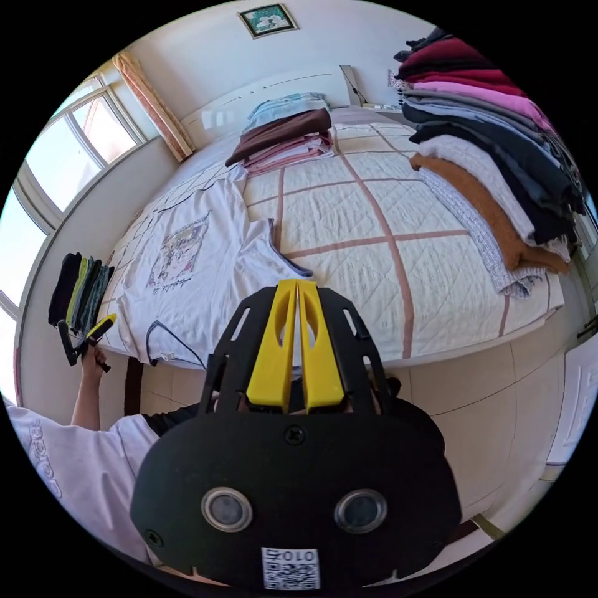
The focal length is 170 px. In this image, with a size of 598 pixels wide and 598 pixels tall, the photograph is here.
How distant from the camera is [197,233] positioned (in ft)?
1.252

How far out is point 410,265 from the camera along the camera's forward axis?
0.216 metres

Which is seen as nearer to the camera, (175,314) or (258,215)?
(175,314)

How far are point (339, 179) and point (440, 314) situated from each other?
1.176 ft

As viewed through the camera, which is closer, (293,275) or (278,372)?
(278,372)

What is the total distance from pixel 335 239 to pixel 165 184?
1.775m

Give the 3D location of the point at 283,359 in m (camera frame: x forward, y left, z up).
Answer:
(0.073, 0.007, -0.023)

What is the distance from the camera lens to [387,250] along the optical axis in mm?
234

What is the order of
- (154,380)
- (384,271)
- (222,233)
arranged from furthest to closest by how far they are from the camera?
(154,380)
(222,233)
(384,271)

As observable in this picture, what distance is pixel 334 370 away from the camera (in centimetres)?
6.9

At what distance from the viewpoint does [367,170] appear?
0.338 metres

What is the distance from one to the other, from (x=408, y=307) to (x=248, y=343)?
212mm

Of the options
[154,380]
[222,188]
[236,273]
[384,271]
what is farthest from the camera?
[154,380]

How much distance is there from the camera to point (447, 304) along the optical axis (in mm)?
189

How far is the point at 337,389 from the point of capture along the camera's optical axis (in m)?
0.062

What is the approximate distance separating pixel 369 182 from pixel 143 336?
2.163ft

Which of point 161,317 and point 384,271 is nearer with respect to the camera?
point 384,271

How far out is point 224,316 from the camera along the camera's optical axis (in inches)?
10.50

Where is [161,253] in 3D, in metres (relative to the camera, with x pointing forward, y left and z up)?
(0.410, 0.410, 0.156)

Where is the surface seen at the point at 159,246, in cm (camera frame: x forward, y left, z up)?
(44.1, 45.7, 19.3)

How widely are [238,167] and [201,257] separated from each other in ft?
1.299

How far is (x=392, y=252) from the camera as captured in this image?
9.07 inches

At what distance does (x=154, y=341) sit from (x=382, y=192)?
606mm
